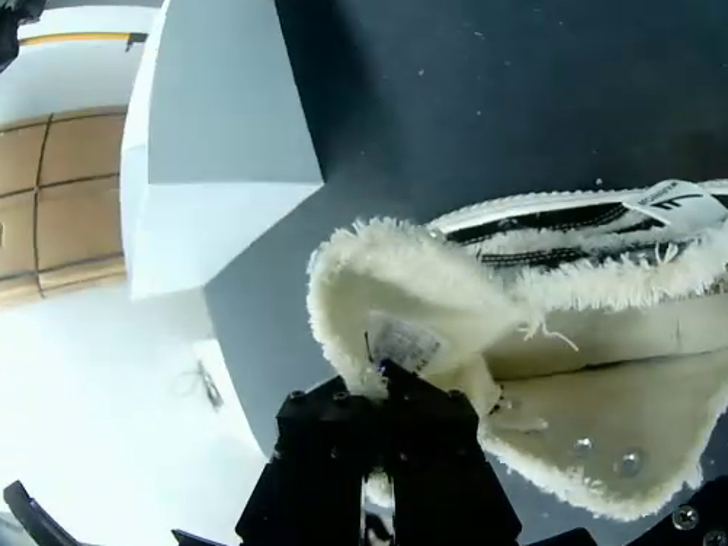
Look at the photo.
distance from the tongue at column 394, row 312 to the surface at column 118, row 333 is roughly 1326 mm
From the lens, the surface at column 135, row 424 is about 892 mm away.
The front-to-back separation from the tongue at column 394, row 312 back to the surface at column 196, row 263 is 239 mm.
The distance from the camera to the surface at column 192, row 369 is 1145 mm.
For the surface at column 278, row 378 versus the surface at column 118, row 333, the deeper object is the surface at column 118, row 333.
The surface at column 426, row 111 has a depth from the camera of 175 mm.
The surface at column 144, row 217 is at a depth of 173 mm.
